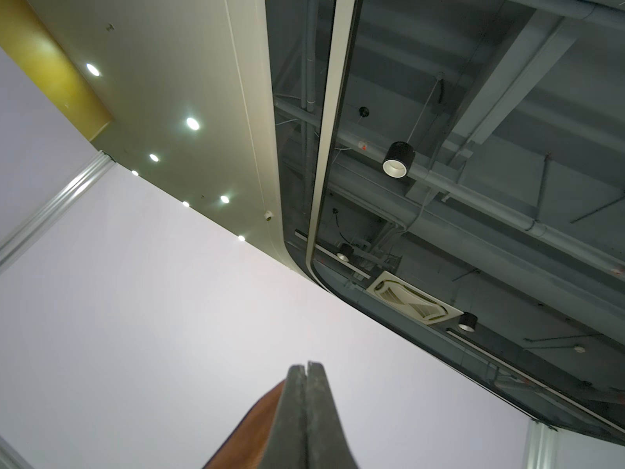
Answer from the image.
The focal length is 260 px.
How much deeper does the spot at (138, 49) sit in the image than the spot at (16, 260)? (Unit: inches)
58.5 in
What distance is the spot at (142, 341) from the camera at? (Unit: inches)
21.9 in
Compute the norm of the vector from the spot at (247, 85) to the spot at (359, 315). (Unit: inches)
71.3 in
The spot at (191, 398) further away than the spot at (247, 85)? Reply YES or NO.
NO
